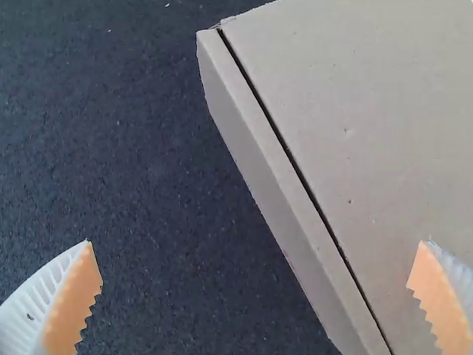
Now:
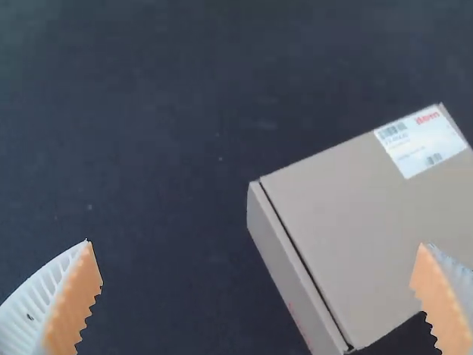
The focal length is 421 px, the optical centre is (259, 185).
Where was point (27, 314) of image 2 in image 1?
on the gripper
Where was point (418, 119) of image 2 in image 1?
out of view
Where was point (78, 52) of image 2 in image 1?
out of view
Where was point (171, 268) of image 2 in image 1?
[88, 193]
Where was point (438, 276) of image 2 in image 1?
on the gripper
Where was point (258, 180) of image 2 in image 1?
[217, 27]
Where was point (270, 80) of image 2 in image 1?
out of view
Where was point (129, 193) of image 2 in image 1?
[29, 78]
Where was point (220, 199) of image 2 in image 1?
[166, 67]
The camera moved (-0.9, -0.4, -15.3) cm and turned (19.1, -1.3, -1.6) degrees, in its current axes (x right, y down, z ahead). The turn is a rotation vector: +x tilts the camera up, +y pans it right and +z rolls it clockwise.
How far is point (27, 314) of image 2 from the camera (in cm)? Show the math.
Match in image 1: it moves with the camera, so can't triangulate
Depth by eye: about 8.7 cm
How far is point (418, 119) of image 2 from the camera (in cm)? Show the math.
Match in image 1: out of view, so can't triangulate
Depth by eye: about 30.2 cm
